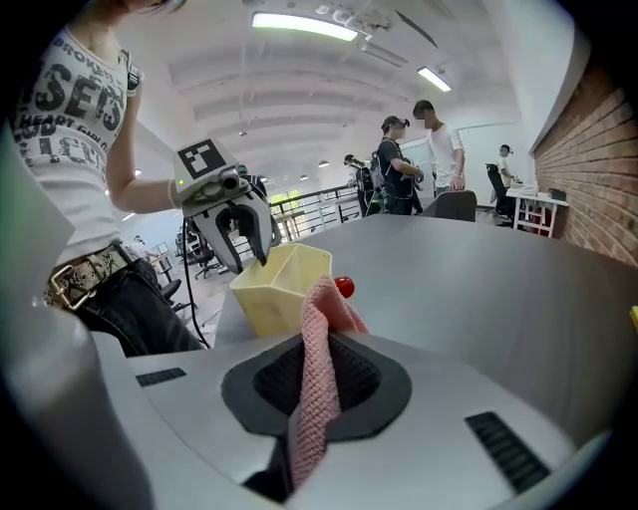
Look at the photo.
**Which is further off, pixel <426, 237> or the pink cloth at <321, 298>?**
Pixel <426, 237>

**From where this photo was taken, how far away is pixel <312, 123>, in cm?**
Approximately 392.3 centimetres

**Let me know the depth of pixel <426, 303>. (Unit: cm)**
Approximately 19.3 centimetres

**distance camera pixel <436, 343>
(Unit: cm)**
Approximately 13.3 centimetres

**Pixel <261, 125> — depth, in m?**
Approximately 3.328 metres

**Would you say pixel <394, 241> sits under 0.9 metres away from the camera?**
Yes

